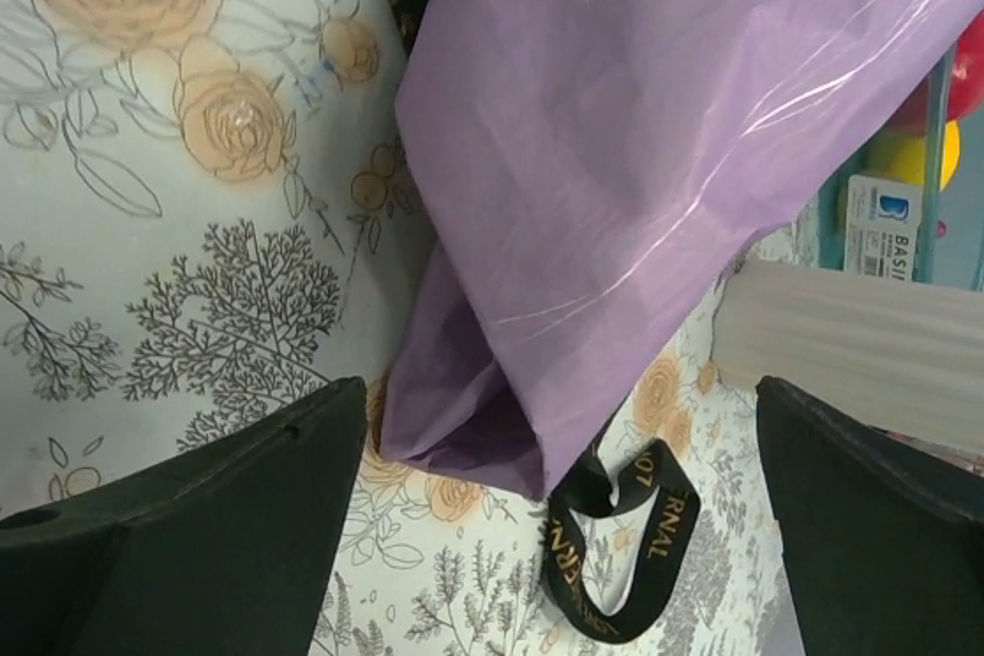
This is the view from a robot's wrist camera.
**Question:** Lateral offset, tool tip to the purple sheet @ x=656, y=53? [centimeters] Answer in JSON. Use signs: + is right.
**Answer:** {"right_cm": 2.3}

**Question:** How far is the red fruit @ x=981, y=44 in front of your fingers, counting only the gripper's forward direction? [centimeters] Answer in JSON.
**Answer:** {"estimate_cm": 31.9}

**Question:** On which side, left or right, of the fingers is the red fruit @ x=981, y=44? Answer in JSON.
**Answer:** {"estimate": "right"}

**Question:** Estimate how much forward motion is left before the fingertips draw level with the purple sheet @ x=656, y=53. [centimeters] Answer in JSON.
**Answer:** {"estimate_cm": 7.2}

